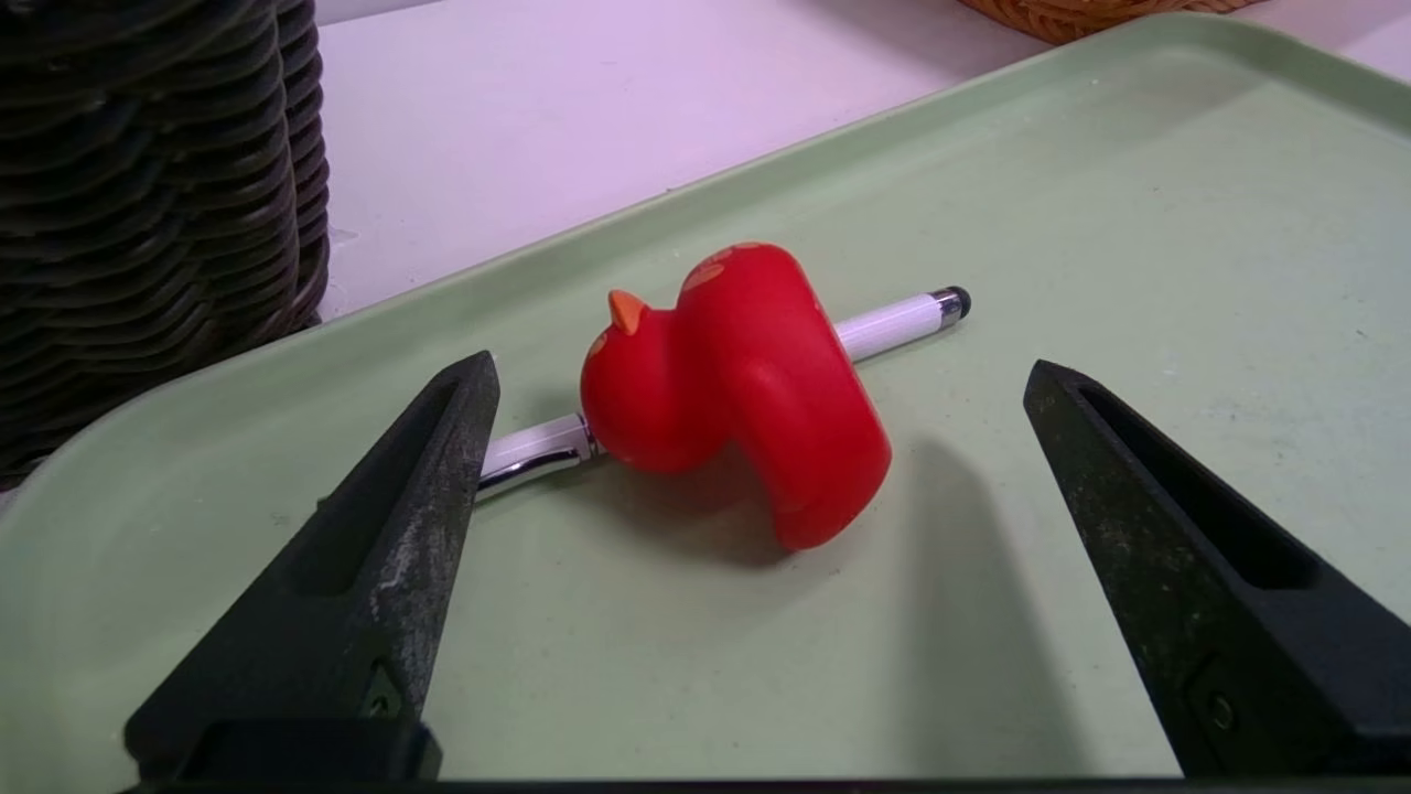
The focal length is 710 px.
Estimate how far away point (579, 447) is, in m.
0.133
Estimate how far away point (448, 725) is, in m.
0.106
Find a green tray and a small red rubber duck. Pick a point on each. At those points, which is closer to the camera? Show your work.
Green tray: pixel (1149, 185), depth ≈ 20.8 cm
Small red rubber duck: pixel (718, 371), depth ≈ 10.8 cm
Depths: 10.8 < 20.8
Answer: small red rubber duck
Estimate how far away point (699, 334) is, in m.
0.111
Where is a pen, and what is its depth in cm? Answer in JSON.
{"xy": [541, 450], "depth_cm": 13.0}
